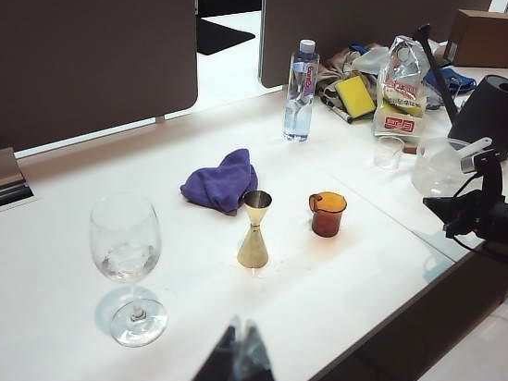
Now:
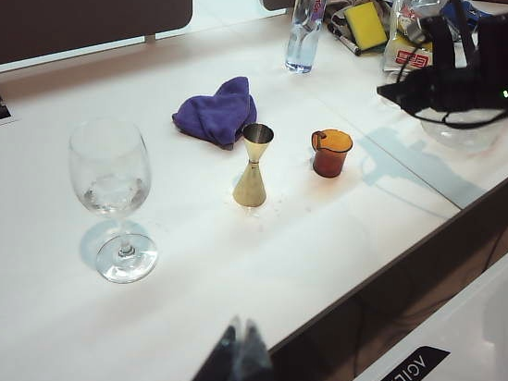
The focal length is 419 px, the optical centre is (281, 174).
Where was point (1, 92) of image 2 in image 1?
[25, 174]
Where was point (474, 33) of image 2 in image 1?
[456, 98]
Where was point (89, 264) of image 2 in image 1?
[103, 330]
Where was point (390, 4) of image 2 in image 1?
[376, 76]
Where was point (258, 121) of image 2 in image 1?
[258, 188]
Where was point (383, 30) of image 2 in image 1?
[371, 99]
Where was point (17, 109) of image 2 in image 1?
[39, 189]
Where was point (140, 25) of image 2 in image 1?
[150, 108]
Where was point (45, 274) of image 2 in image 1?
[64, 340]
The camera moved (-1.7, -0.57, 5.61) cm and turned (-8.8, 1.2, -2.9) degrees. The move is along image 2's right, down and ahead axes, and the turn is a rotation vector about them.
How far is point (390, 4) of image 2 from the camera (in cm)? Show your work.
In image 1: (376, 76)
Lens distortion: small
Corrected for the turn = (376, 76) rotated by (8.8, -1.2, 2.9) degrees = (378, 11)
Disparity in x = 378 − 390 = -12 px
Pixels from centre = 378 − 281 = 97 px
Depth = (focal length × move right − pixels from centre × move ahead) / disparity = (419 × (-1.7) − 97 × 5.61) / (-12) = (-712.3 − 544.17) / (-12) = -1256.47 / (-12) = 104.7 cm
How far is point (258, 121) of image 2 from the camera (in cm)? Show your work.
In image 1: (258, 188)
Lens distortion: small
Corrected for the turn = (258, 188) rotated by (8.8, -1.2, 2.9) degrees = (250, 122)
Disparity in x = 250 − 258 = -8 px, too small to triangulate
Depth ≈ 79.2 cm
